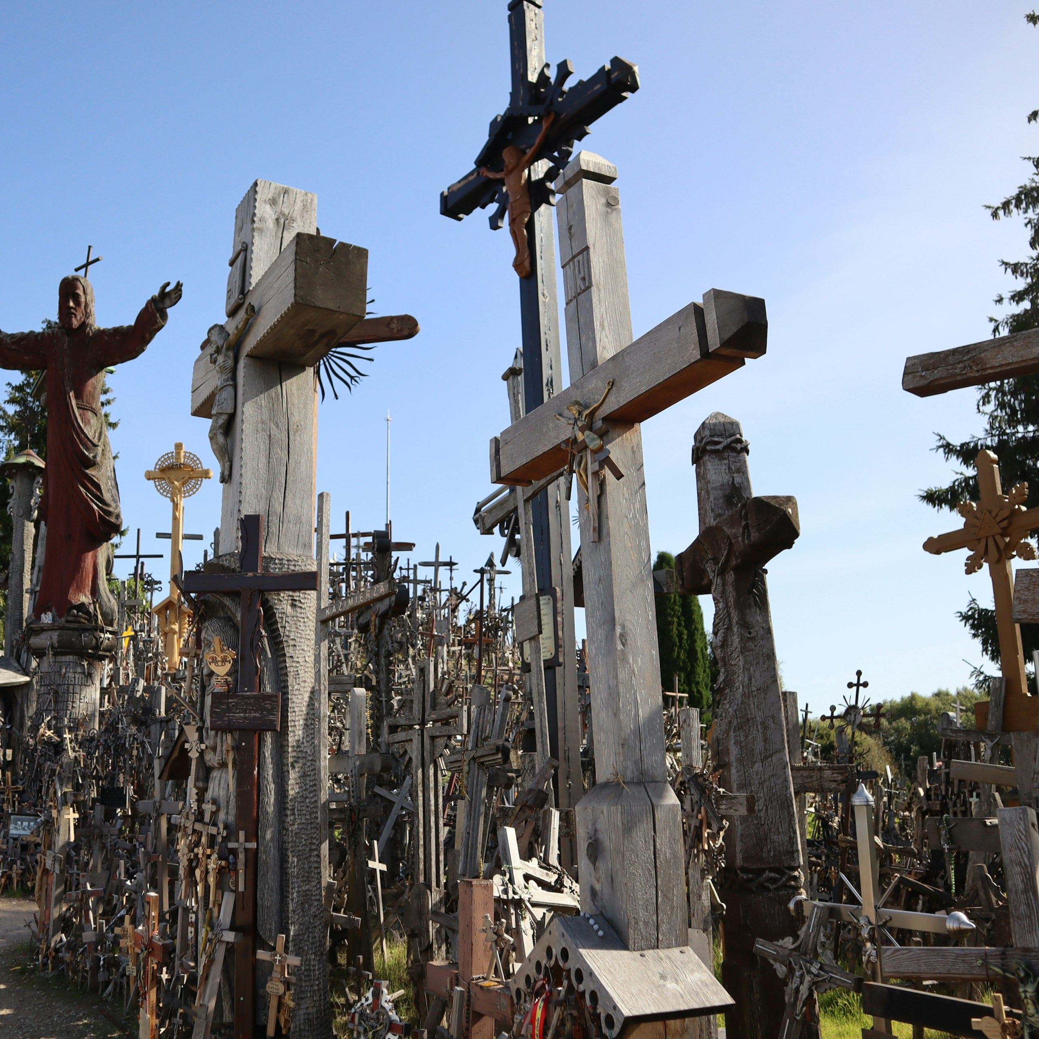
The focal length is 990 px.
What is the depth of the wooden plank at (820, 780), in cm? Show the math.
Endpoints: (791, 777), (858, 778)
Physical span ≈ 35.7 cm
Span in pixels = √((858 - 791)² + (778 - 777)²) = 67 px
Depth = focal length × physical span / span in pixels = 990 × 35.7 / 67 = 527.5 cm
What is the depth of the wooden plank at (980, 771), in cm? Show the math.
Endpoints: (950, 769), (1017, 777)
Physical span ≈ 35.6 cm
Span in pixels = √((1017 - 950)² + (777 - 769)²) = 67 px
Depth = focal length × physical span / span in pixels = 990 × 35.6 / 67 = 526.0 cm
